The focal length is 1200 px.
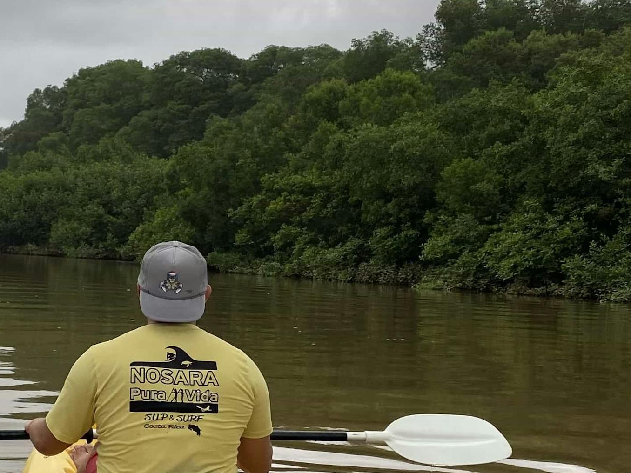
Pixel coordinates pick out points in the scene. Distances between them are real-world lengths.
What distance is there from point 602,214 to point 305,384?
1068 inches

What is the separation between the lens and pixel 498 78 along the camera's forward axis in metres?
64.8

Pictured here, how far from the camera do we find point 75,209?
71.7 meters

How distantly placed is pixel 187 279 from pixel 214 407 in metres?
0.52

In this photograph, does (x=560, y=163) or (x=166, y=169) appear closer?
(x=560, y=163)

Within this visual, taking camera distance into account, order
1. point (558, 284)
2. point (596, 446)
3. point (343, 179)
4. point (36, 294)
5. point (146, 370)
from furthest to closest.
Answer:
point (343, 179)
point (558, 284)
point (36, 294)
point (596, 446)
point (146, 370)

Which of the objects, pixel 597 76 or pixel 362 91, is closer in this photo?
pixel 597 76

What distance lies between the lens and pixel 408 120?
158ft

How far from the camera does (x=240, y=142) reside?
188ft

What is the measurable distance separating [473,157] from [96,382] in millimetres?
39959

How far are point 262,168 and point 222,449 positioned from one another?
2007 inches

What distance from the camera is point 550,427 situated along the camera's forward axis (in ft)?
32.8

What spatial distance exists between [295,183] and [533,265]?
14750 millimetres

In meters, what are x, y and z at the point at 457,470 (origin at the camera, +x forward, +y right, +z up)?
(8.08, 0.93, -1.56)

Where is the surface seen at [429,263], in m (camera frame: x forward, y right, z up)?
(42.97, 3.90, -0.96)

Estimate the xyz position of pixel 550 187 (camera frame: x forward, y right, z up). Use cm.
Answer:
(3939, 730, 149)

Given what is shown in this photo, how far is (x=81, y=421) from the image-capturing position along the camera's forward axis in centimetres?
471

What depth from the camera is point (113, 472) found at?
4.75 metres

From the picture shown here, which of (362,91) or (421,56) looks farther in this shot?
(421,56)

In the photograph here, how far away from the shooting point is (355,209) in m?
47.7

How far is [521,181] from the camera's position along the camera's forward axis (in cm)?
4022

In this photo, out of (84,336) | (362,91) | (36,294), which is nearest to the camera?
(84,336)

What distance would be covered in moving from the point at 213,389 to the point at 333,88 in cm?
5696
